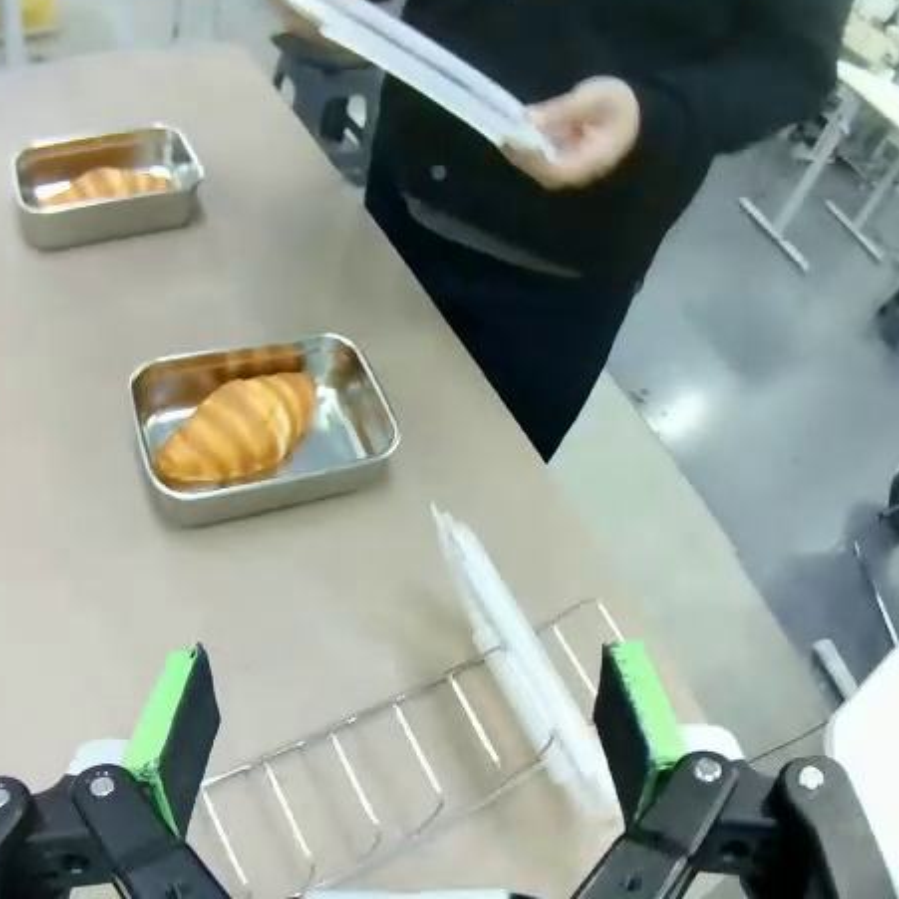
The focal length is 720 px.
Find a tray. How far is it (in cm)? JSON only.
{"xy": [349, 385], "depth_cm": 59.3}
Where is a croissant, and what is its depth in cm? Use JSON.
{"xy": [252, 421], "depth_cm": 52.7}
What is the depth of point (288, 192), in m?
0.771
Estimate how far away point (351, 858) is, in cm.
39.2
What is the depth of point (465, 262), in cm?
75.9
